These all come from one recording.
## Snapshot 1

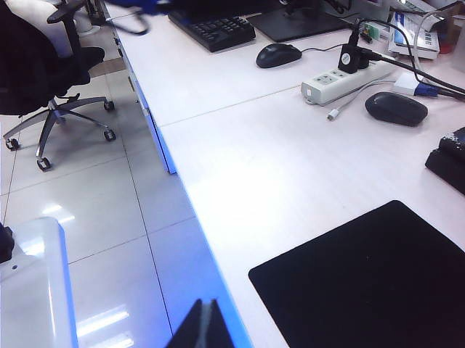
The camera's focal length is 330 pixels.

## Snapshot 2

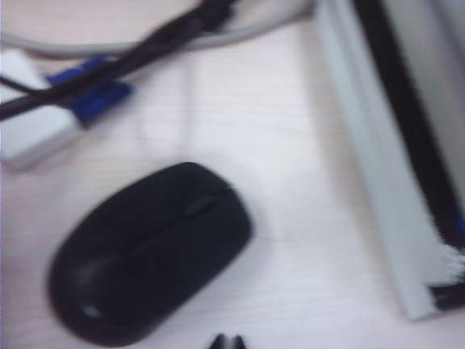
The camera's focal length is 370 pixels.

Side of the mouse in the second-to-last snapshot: right.
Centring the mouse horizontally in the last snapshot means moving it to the right.
